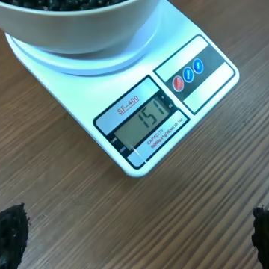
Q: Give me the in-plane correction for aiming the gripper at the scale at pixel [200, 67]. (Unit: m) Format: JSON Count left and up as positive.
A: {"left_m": -0.053, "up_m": 0.028}
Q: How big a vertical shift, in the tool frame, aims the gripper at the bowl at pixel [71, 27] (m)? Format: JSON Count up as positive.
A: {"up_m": 0.067}
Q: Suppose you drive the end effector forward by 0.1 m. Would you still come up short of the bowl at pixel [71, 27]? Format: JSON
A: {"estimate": false}
